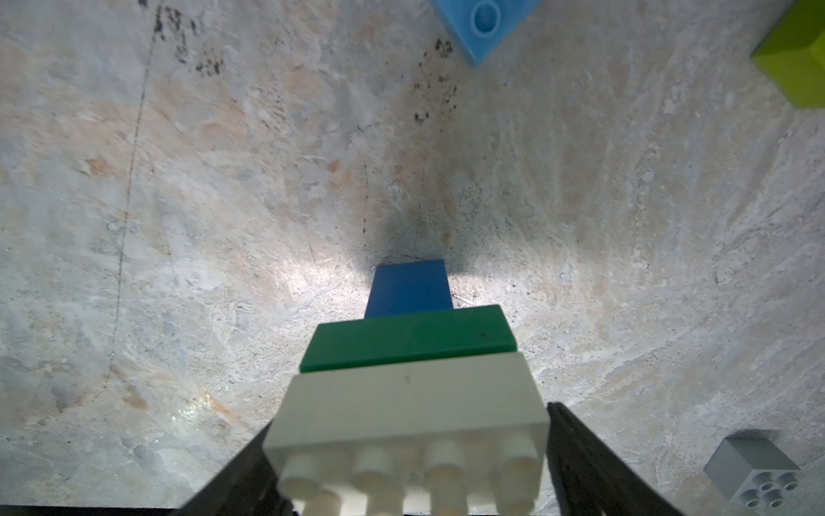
To reach the green block at (448,334), how far do I go left or right, up or down, forward or back?
A) right by 0.8 cm, down by 3.0 cm, forward by 0.4 cm
B) right by 0.8 cm, up by 3.0 cm, forward by 0.4 cm
=> B)
